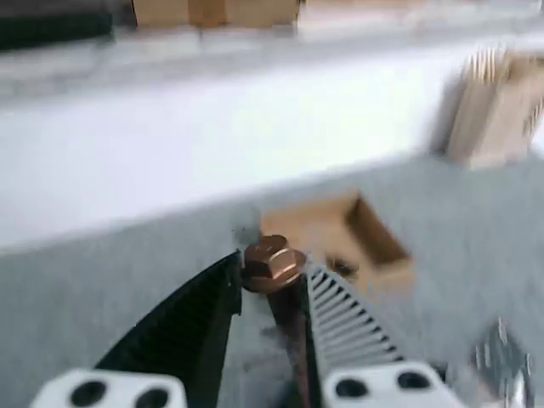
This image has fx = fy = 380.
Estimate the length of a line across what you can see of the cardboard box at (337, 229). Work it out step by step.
True size ≈ 16.8 cm
Endpoints: (297, 206), (412, 273)
Apparent size = √((412 - 297)² + (273 - 206)²) = 133 px
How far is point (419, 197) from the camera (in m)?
0.627
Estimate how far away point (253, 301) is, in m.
0.480
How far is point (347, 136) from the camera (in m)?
0.621
